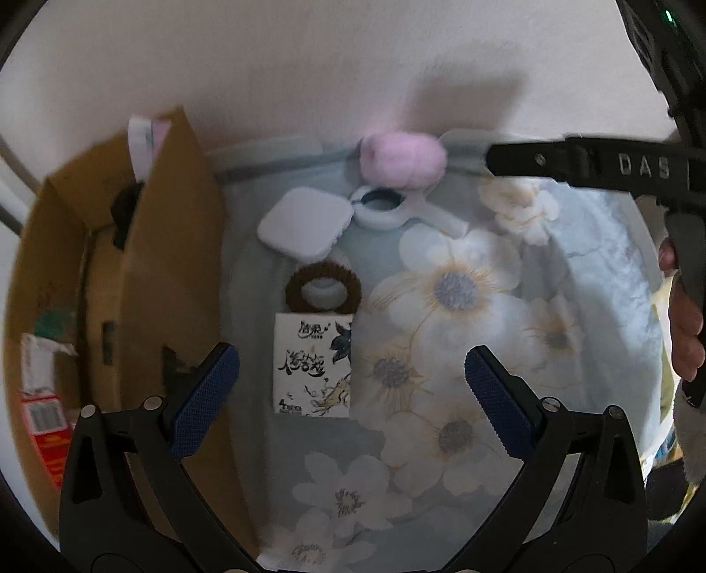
pixel (362,260) camera depth: 233 millimetres
camera range to pixel (366,239): 240 millimetres
distance from camera to pixel (517,306): 222 millimetres
farther item, pixel (474,179) vs pixel (294,76): Pixel (474,179)
lens-to-pixel (452,142) distance: 254 millimetres
pixel (344,485) z distance from camera: 168 millimetres
3D distance between pixel (474,179) and pixel (517,306): 151 millimetres
pixel (452,142) to pixel (362,260) straight line: 168 millimetres
